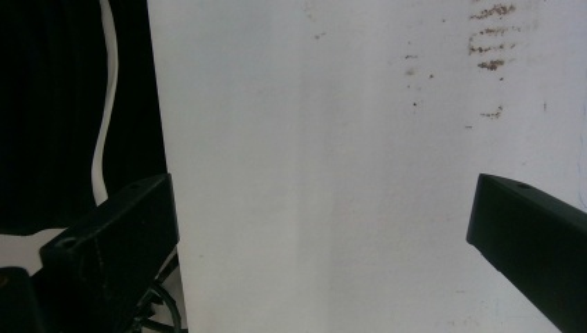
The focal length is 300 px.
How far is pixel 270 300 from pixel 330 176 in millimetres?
113

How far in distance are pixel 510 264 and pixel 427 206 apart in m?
0.147

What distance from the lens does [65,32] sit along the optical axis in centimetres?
27.9

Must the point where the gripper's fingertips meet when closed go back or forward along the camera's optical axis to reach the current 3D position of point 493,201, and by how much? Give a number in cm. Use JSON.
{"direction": "back", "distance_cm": 2.6}

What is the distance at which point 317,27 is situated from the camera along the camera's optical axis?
8.20 inches

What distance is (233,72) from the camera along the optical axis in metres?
0.218

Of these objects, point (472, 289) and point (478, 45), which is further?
point (472, 289)

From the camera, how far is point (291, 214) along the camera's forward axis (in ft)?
0.759

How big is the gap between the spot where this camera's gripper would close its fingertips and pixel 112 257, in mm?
69

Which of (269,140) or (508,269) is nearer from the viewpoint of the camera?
(508,269)

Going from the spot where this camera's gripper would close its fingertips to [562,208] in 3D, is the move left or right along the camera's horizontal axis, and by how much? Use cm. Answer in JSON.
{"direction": "right", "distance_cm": 5.6}

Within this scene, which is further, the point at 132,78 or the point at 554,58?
the point at 132,78

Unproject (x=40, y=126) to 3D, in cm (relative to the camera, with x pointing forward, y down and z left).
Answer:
(28.6, -3.7, 24.1)

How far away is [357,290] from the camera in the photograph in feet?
0.779

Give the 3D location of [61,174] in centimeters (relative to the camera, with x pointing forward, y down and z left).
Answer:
(31.2, 0.8, 24.2)

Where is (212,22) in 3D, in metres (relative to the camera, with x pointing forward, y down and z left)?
(0.213, -0.102, 0.057)

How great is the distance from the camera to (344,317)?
0.793ft

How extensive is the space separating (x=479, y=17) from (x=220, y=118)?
0.191m

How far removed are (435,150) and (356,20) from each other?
0.107 meters

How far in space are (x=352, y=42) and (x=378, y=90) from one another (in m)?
0.038

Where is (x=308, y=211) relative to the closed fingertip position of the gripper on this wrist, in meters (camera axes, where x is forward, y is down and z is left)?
(0.118, 0.028, -0.003)

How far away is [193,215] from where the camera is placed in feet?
0.779

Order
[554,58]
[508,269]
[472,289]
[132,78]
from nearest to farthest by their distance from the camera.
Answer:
[508,269]
[554,58]
[472,289]
[132,78]

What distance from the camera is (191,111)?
0.224m

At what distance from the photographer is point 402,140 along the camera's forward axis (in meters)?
0.216

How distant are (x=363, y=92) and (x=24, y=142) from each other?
31.5 centimetres

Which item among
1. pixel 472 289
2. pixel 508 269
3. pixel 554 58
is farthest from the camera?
pixel 472 289
